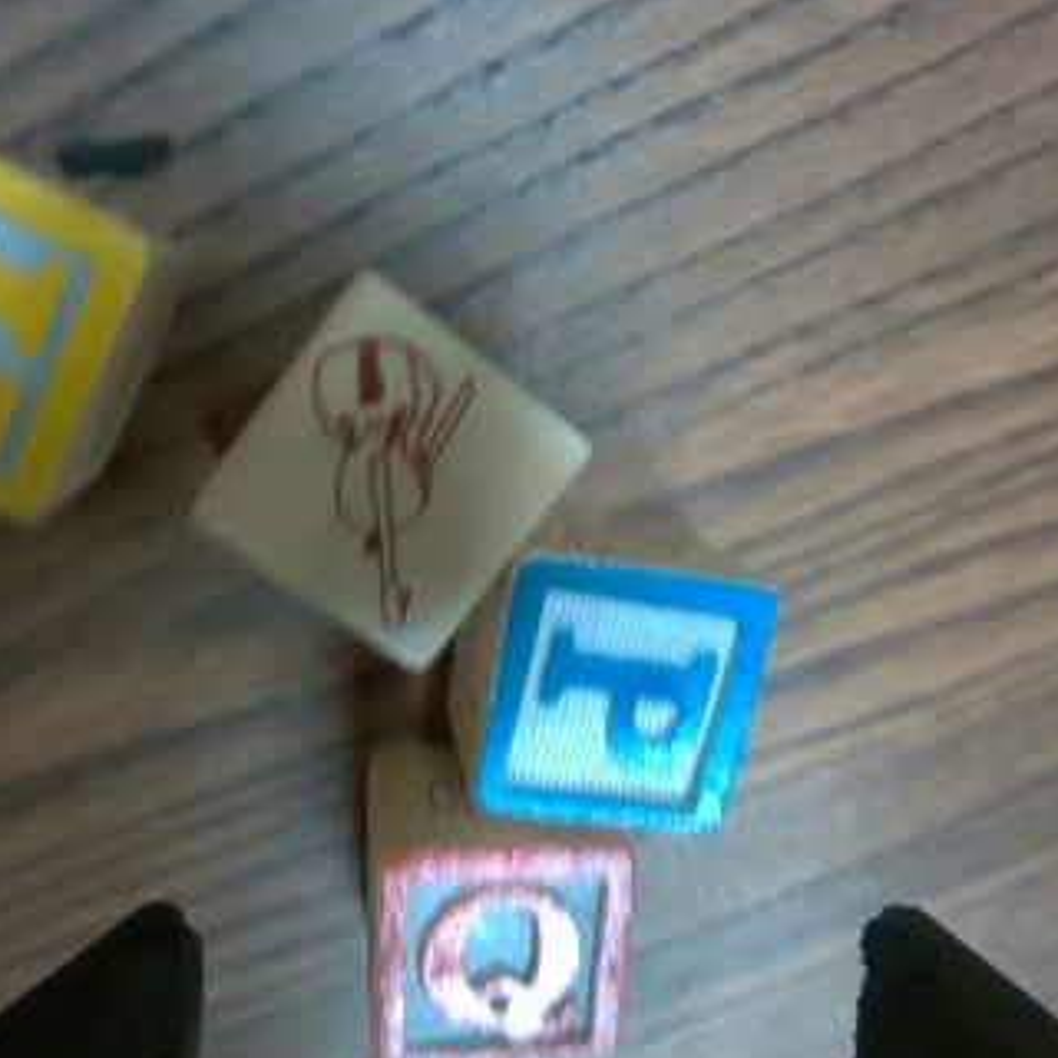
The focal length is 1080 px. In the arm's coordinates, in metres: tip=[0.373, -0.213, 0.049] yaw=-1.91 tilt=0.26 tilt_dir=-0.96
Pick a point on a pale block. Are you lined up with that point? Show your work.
Pale block: at (500, 897)
Where the gripper would land: (470, 818)
Error right in the picture ~ 0.003 m
Error up in the picture ~ -0.008 m
Picture right, in the arm's axes = (cos(yaw), sin(yaw)) = (cos(-1.91), sin(-1.91)) = (-0.333, -0.943)
Picture up, in the arm's axes = (-sin(yaw), cos(yaw)) = (0.943, -0.333)
Move = error right * picture right + error up * picture up = 0.003 * (-0.333, -0.943) + (-0.008) * (0.943, -0.333) = (-0.009, 0.000) m
Target = tip + move = (0.373, -0.213) + (-0.009, 0.000) = (0.364, -0.213) m
Distance to move = sqrt((-0.009)**2 + 0.000**2) = 0.009 m
Lined up (within 0.02 m)? 0.009 < 0.02, so yes
